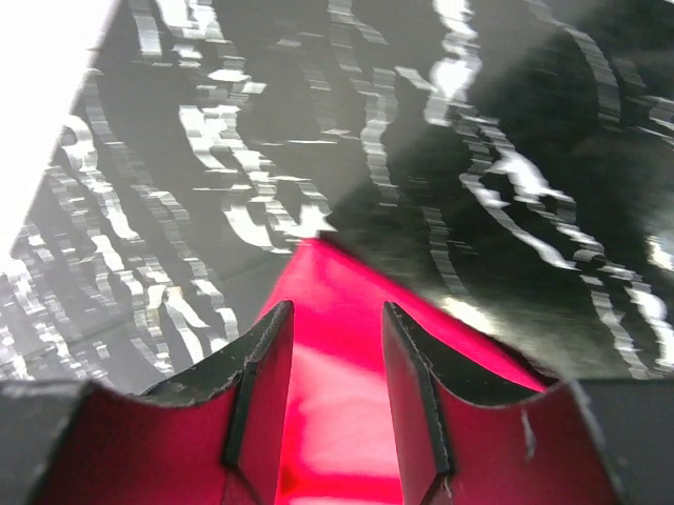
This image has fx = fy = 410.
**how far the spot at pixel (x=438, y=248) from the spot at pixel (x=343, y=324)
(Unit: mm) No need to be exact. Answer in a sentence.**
As the crow flies, the spot at pixel (x=438, y=248) to the spot at pixel (x=343, y=324) is 51 millimeters.

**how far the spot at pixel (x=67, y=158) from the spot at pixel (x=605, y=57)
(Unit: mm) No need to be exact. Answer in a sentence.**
As the crow flies, the spot at pixel (x=67, y=158) to the spot at pixel (x=605, y=57) is 311 millimeters.

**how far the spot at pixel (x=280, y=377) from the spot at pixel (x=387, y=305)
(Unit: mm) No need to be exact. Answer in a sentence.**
As the crow flies, the spot at pixel (x=280, y=377) to the spot at pixel (x=387, y=305) is 45 millimeters.

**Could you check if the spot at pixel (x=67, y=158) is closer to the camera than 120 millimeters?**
No.

